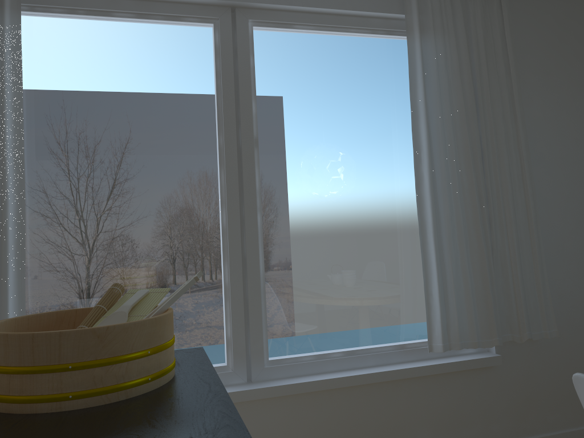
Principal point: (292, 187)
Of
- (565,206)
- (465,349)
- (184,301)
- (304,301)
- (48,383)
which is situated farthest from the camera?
(565,206)

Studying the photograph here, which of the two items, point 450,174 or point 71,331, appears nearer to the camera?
point 71,331

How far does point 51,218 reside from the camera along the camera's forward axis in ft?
7.66

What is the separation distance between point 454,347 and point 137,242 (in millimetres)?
1683

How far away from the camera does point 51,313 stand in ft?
3.94

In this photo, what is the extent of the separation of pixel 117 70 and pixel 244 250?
1.10 meters

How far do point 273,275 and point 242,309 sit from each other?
233 mm

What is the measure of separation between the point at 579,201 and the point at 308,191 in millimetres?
1692

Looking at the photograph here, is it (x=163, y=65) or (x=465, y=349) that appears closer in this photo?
(x=163, y=65)

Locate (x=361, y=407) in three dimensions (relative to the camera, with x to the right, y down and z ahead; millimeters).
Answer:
(351, 1107, 2536)

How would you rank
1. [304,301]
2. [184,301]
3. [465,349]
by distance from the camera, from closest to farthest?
1. [184,301]
2. [304,301]
3. [465,349]

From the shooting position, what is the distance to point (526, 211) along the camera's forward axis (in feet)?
9.41

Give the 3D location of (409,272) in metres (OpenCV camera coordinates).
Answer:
(0.65, 0.47, 2.80)

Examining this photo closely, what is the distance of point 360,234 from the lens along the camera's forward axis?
9.00 feet

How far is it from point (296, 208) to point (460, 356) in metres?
1.22

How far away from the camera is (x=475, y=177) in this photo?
2769 millimetres

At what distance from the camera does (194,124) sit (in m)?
2.57

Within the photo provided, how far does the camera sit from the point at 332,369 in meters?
2.58

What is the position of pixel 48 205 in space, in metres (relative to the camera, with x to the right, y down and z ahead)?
(-1.13, 0.09, 2.34)

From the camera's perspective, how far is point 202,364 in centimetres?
117

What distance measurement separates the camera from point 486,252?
8.81 ft

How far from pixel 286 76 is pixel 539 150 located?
1.58 m

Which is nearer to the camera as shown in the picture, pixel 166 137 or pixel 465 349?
pixel 166 137
